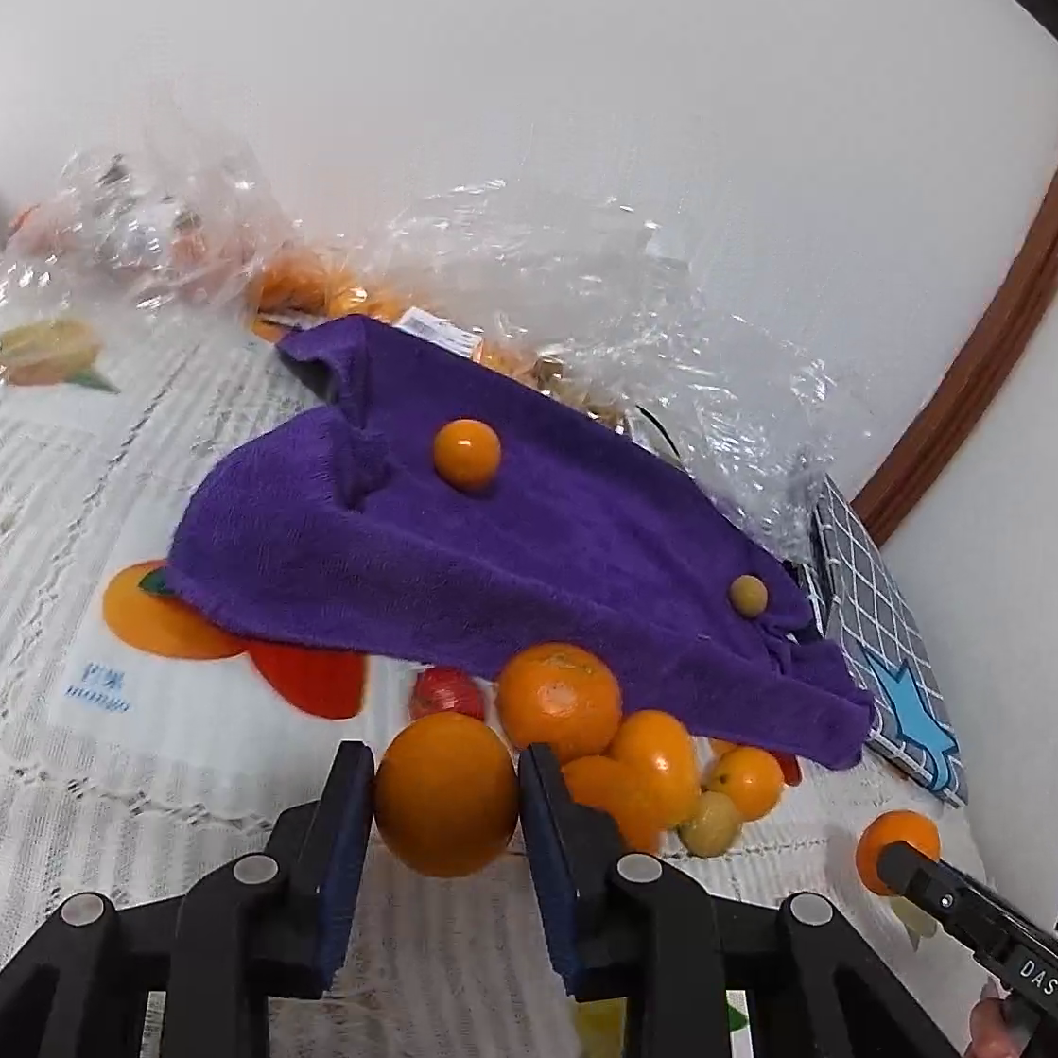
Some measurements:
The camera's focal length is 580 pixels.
1. What width must the gripper clear to close on the small orange fruit seen at (468,457) in cm? Digits only.
3.2
2. Compare the depth of the small orange fruit seen at (468,457) and the small tan fruit seen at (749,596); which is closer to the camera?
small orange fruit
